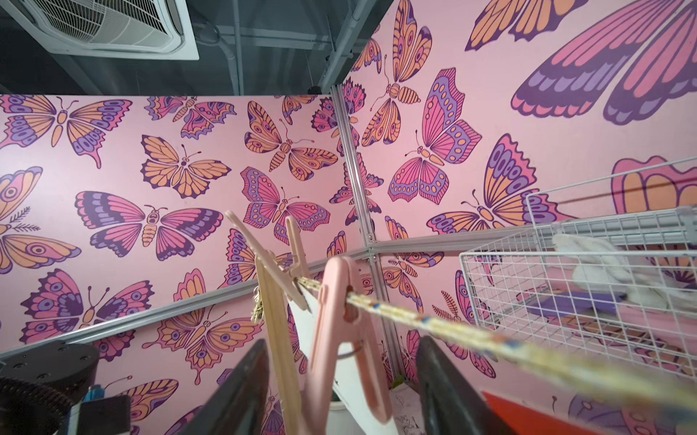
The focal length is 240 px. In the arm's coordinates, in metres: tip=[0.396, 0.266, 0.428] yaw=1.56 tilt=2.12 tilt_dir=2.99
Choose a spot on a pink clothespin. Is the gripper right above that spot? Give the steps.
Pink clothespin: pixel (342, 325)
Going straight down, the gripper lands at: (343, 352)
Error right in the picture ≈ 0.002 m
Error up in the picture ≈ -0.011 m (measured in the arm's xy plane; from this camera angle, the point appears above the landing spot)
Picture right, in the arm's axes = (cos(yaw), sin(yaw)) = (cos(1.56), sin(1.56)) = (0.011, 1.000)
Picture up, in the arm's axes = (-sin(yaw), cos(yaw)) = (-1.000, 0.011)
Move = error right * picture right + error up * picture up = 0.002 * (0.011, 1.000) + (-0.011) * (-1.000, 0.011) = (0.011, 0.002) m
New position = tip + move = (0.396, 0.266) + (0.011, 0.002) = (0.407, 0.268) m
Distance to move = sqrt(0.011^2 + 0.002^2) = 0.011 m
Lined up (within 0.02 m)? 0.011 < 0.02, so yes
